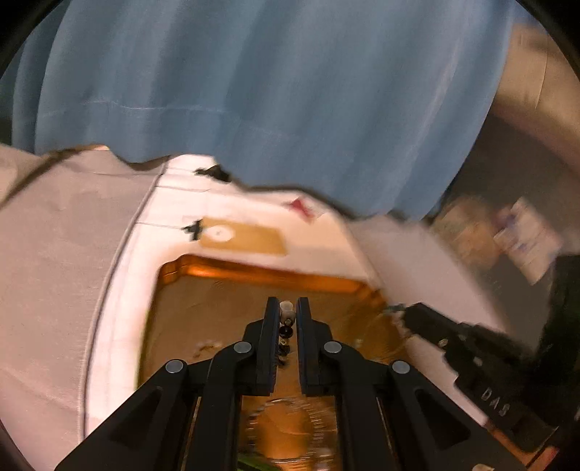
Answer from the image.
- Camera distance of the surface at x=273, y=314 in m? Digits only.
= 0.104
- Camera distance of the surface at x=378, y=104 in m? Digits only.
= 0.285
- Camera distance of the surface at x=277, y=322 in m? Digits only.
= 0.099
